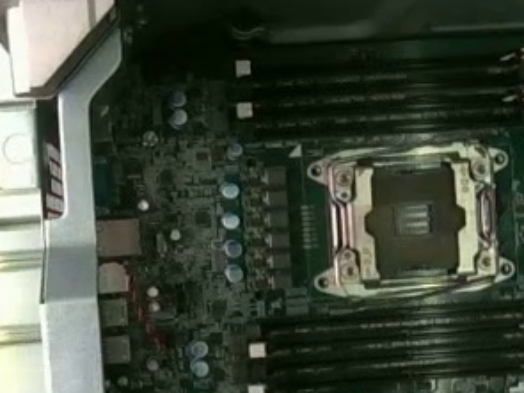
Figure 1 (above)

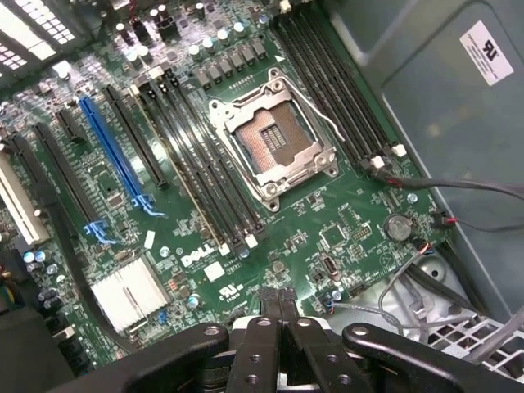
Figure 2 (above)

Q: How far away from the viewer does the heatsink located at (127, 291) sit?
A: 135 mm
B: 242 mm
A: B
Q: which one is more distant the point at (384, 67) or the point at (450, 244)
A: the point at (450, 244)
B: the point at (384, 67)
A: A
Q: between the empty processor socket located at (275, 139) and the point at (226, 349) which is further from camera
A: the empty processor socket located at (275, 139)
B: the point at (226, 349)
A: A
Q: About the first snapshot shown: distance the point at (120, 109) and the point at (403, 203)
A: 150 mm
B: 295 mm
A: A
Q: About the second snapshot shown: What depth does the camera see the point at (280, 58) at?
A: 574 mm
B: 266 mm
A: B
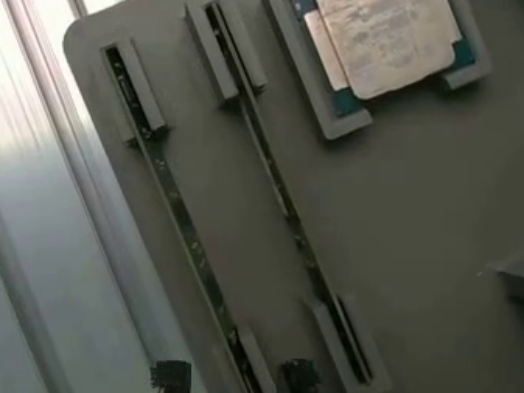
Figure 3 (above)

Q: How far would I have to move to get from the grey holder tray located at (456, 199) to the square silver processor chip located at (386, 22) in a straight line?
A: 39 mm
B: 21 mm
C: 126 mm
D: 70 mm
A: D
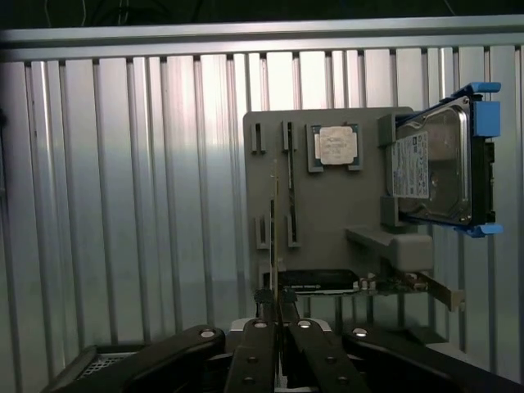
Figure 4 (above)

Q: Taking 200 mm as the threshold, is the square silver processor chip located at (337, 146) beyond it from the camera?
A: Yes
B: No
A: A
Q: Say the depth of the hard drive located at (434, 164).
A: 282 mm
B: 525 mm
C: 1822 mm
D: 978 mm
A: A
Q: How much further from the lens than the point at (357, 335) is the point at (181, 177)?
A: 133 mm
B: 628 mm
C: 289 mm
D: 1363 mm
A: C
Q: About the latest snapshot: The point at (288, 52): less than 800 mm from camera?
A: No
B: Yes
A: B
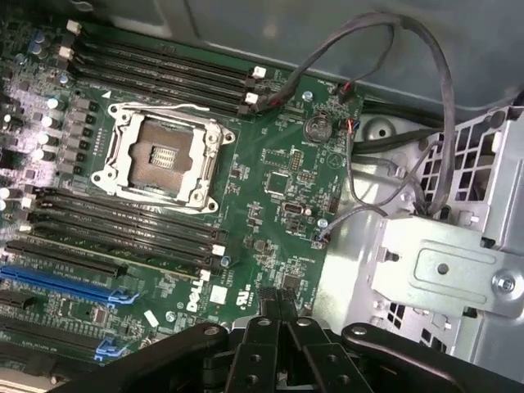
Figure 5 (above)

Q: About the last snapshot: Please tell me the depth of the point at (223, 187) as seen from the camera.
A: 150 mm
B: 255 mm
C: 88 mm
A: B
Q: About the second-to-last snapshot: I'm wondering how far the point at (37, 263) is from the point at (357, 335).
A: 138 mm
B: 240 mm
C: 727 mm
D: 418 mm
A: D
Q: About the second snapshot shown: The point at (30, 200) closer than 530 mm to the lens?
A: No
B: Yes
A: B
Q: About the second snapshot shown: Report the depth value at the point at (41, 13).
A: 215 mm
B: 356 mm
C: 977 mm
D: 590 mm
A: A
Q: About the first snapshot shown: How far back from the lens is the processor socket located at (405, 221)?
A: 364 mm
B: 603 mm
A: A
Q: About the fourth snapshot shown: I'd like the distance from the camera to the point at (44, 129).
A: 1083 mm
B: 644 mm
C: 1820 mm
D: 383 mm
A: D
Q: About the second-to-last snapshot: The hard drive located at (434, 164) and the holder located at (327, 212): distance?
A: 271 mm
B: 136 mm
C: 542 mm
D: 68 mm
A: B
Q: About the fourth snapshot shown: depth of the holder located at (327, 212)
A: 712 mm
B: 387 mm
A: B
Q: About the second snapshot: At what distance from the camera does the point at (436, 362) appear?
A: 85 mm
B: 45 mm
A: A
